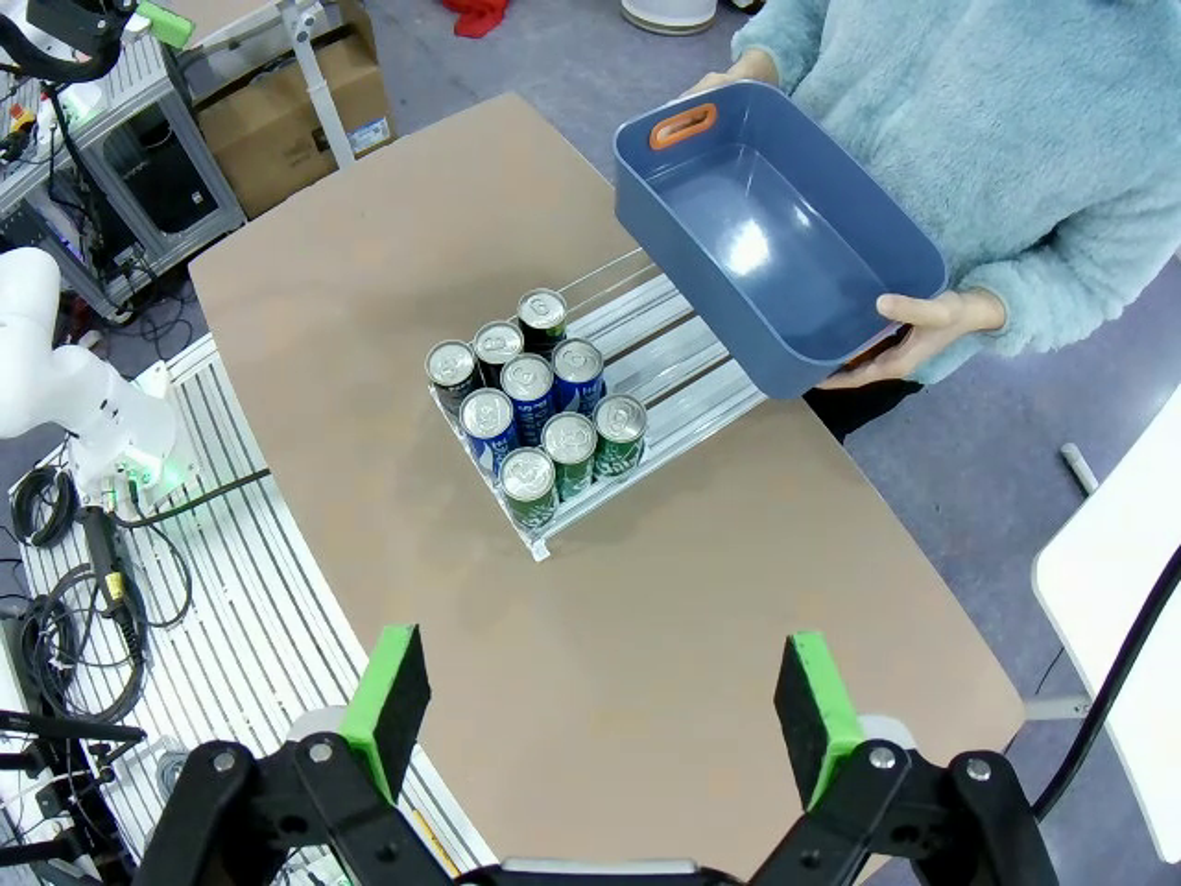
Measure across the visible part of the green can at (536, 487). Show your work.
True size ≈ 4.8 cm
Edge pixels: (503, 491), (554, 486)
Size in the image = √((554 - 503)² + (491 - 486)²) = 51 px
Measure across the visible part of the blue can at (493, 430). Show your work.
True size ≈ 4.6 cm
Edge pixels: (469, 440), (514, 423)
Size in the image = √((514 - 469)² + (440 - 423)²) = 48 px
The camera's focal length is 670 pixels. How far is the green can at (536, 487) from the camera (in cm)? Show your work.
Distance from the camera = focal length · true size / size in the image = 670 · 4.8 / 51 = 63.1 cm
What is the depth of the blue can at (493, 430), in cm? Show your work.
Distance from the camera = focal length · true size / size in the image = 670 · 4.6 / 48 = 64.2 cm
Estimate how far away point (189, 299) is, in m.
1.83
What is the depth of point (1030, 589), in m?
1.60
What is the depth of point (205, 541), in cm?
85.7
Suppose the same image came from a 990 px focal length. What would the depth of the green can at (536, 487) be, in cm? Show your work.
Distance from the camera = focal length · true size / size in the image = 990 · 4.8 / 51 = 93.2 cm
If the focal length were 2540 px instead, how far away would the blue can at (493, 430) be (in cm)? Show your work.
Distance from the camera = focal length · true size / size in the image = 2540 · 4.6 / 48 = 243.4 cm
